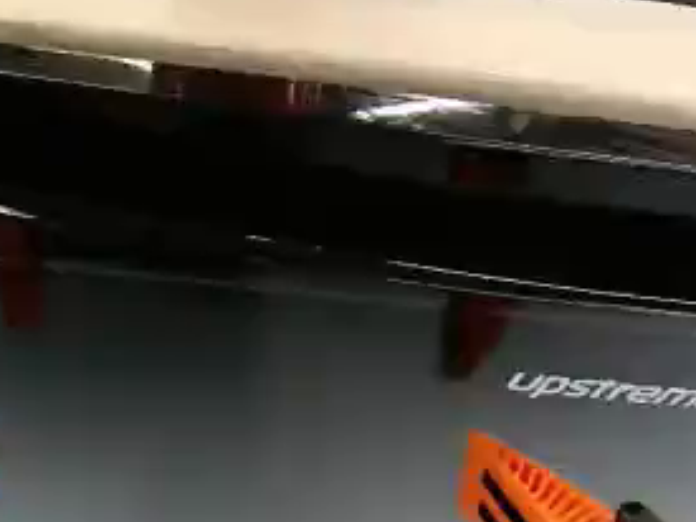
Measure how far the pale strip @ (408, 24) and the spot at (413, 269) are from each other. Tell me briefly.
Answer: Roughly 0.064 metres.
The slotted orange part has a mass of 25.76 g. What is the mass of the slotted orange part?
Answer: 25.76 g
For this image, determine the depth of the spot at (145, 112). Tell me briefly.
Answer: I'd say 0.129 metres.
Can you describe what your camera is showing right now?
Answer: It's a blurry, tilted view of a wide black band with a pale band above it and a grey surface below, with some dark red pieces, white lettering and part of a slotted orange object.
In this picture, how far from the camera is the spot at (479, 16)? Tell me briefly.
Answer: Its depth is about 0.175 metres.
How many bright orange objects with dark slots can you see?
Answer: There is one bright orange object with dark slots.
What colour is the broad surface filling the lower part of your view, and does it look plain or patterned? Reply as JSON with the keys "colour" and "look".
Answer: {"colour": "grey", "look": "plain"}
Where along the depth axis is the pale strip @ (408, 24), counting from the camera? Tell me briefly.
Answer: 0.165 metres.
